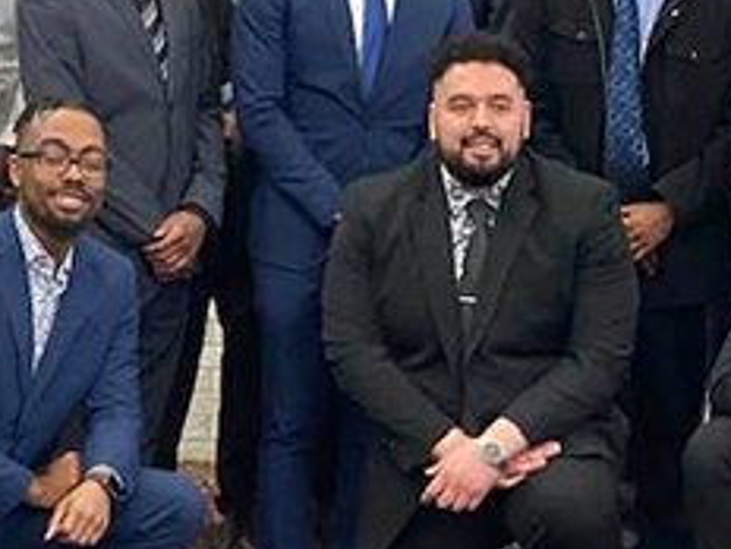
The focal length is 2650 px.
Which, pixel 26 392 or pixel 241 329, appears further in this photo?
pixel 241 329

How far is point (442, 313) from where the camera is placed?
527cm

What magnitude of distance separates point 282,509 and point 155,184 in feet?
2.38

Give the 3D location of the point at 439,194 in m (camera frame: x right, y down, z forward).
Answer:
(0.15, -0.16, 5.31)

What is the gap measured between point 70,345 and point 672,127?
4.60 ft

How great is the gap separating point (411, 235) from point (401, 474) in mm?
478

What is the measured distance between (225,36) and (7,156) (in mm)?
588

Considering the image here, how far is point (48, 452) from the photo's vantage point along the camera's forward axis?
518 cm

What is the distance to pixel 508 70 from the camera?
17.3 feet

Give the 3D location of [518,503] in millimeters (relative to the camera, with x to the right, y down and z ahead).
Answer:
(299, 447, 5178)

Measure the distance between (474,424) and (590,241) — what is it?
0.44 meters

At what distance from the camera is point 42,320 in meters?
5.13

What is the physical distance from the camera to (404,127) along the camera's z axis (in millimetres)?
5591

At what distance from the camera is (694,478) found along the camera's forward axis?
16.8ft

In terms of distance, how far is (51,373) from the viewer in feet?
16.8

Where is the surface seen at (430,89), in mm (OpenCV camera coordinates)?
(135, -386, 5534)

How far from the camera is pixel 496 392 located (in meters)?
5.26

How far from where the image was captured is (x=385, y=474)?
531 cm

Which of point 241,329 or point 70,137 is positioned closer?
point 70,137

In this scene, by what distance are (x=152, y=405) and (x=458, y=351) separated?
788mm
